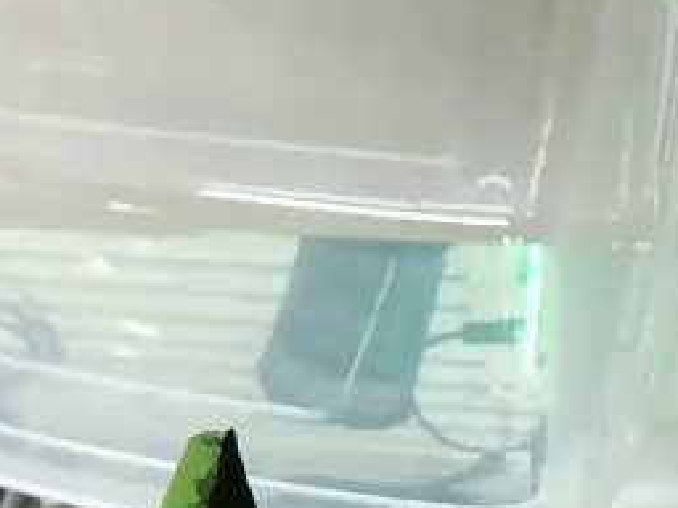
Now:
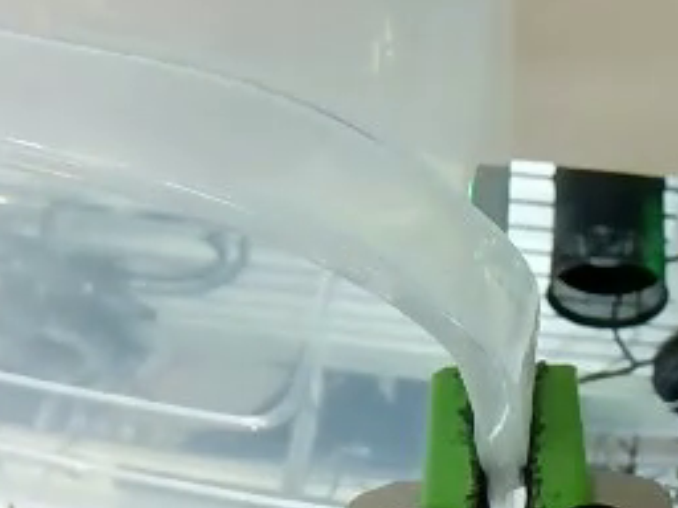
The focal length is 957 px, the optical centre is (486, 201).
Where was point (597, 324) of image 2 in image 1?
[353, 424]
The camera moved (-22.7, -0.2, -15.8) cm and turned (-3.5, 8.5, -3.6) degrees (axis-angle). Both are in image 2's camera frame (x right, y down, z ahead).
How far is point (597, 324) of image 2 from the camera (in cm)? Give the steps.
In image 1: (353, 424)
Lens distortion: small
Corrected for the turn = (353, 424) rotated by (3.5, -8.5, 3.6) degrees = (194, 356)
Disparity in x = 194 − 597 = -403 px
Pixels from centre = 194 − 486 = -292 px
Depth = (focal length × move right − pixels from centre × move ahead) / disparity = (957 × (-22.7) − (-292) × (-15.8)) / (-403) = (-21723.9 − 4613.6) / (-403) = -26337.5 / (-403) = 65.4 cm
